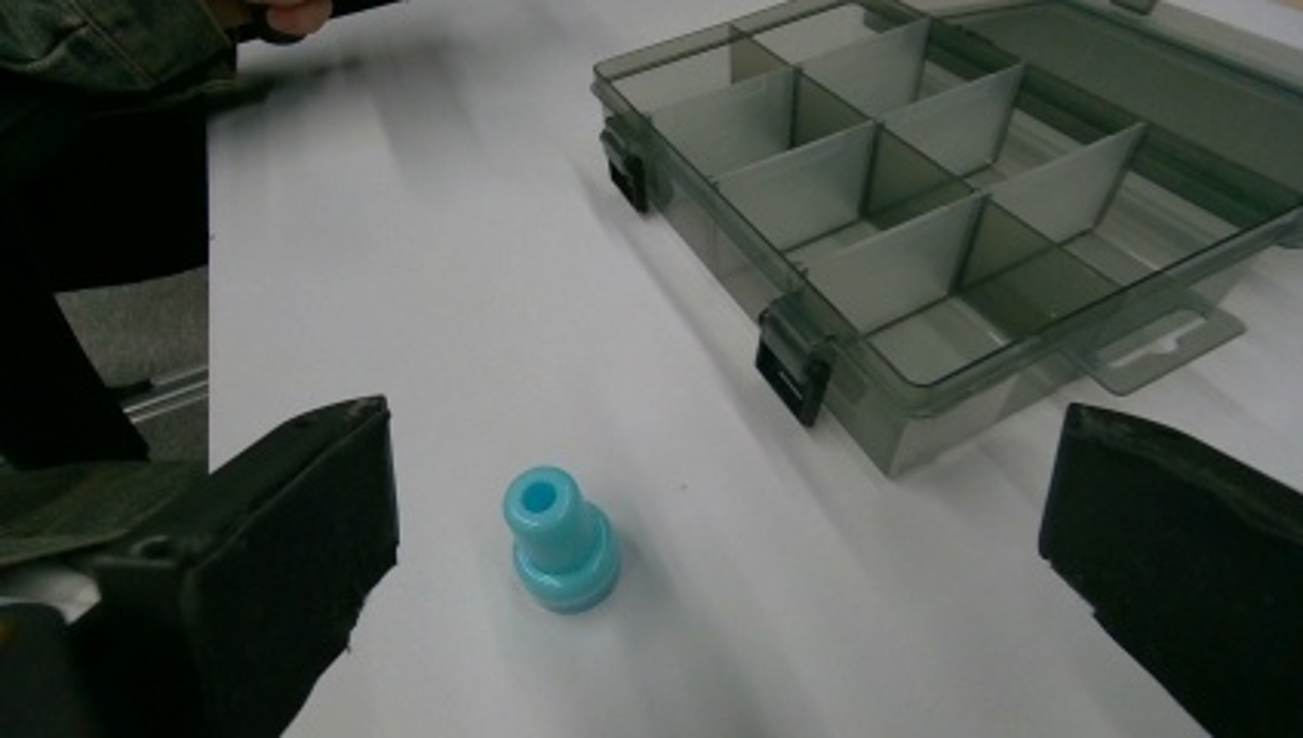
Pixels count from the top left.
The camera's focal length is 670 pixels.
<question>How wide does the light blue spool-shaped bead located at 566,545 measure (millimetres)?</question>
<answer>25 millimetres.</answer>
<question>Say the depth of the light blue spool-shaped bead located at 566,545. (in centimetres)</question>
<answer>15.3 centimetres.</answer>
